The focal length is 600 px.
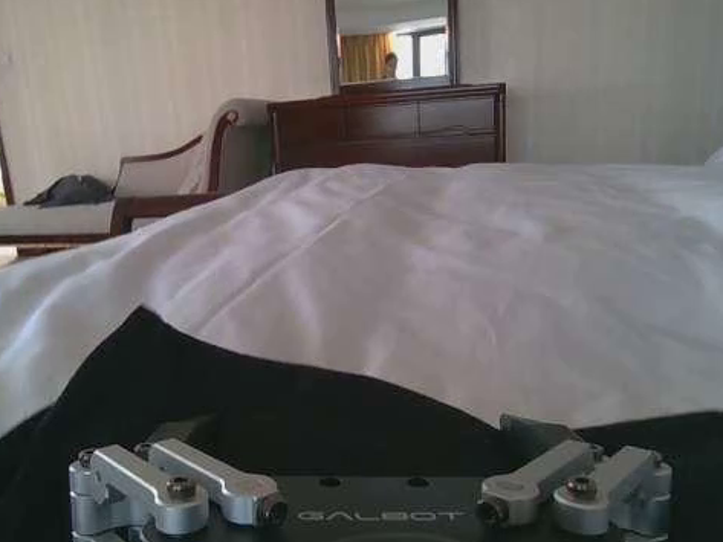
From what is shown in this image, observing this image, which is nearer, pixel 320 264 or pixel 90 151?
pixel 320 264

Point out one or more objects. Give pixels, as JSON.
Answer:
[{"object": "black clothes", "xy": [309, 408]}]

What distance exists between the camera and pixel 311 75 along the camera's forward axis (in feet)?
11.350

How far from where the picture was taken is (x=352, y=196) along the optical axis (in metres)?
0.898

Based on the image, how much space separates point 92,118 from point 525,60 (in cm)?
266.0

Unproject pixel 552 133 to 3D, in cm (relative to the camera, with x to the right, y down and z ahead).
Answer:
(102.0, -73.6, 327.7)

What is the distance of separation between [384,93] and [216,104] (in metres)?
1.206

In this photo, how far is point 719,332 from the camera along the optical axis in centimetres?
36.2

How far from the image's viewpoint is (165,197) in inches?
65.55

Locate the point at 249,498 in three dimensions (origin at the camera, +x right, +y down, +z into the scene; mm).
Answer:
(-21, 43, 110)

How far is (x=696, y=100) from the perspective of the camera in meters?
3.101

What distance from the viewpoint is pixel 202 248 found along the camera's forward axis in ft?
2.101

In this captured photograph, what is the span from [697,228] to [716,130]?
299.3cm

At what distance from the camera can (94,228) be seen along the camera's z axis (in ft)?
10.437

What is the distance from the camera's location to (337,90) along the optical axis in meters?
3.402

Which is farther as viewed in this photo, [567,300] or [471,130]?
[471,130]

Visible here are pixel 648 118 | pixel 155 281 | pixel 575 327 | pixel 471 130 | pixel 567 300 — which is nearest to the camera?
pixel 575 327

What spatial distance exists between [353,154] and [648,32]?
62.65 inches
